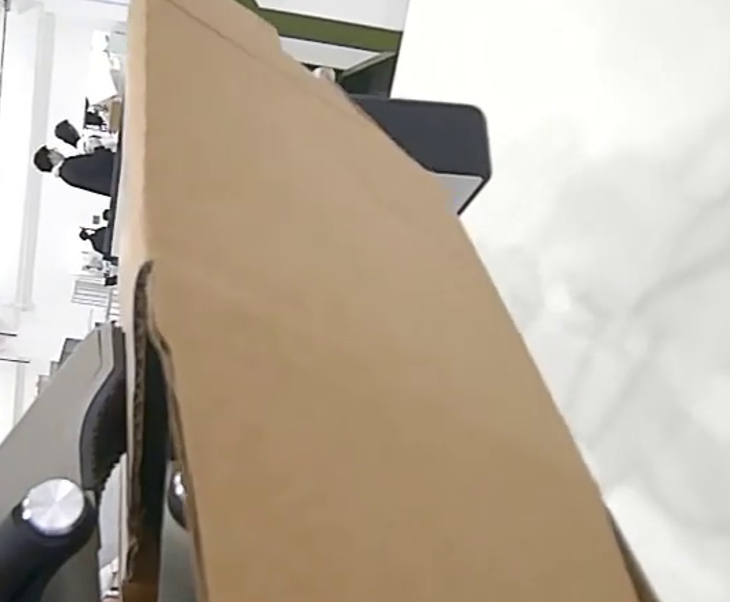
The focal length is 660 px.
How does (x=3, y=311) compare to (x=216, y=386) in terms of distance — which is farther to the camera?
(x=3, y=311)

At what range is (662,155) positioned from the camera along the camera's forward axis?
0.34m

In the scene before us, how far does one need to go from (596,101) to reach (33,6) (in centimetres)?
615.5

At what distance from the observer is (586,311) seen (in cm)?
37.7

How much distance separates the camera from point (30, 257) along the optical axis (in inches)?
206.32

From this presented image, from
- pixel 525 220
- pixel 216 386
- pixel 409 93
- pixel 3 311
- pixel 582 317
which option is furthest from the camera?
pixel 3 311

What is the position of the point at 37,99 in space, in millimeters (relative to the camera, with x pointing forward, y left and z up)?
(5213, 2793, 1824)

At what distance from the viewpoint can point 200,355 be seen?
2.98 inches

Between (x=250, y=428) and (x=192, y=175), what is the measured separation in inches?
1.81

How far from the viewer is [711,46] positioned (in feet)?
1.06

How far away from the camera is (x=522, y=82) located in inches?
17.50

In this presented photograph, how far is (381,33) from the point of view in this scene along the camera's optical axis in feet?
2.71

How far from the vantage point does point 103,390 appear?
96 millimetres

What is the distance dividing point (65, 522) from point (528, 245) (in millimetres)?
381

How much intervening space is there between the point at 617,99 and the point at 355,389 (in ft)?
1.09

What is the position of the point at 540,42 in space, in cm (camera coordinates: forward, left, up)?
(43.2, -10.4, 15.8)

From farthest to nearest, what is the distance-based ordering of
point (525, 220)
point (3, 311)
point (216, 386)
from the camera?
point (3, 311) > point (525, 220) > point (216, 386)

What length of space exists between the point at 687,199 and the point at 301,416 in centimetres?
29.5

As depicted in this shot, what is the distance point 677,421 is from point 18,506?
0.30 meters

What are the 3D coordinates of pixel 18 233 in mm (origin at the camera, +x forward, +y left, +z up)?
(5317, 3041, 663)

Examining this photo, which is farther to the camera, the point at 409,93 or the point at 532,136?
the point at 409,93

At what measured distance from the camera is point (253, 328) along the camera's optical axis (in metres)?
0.09
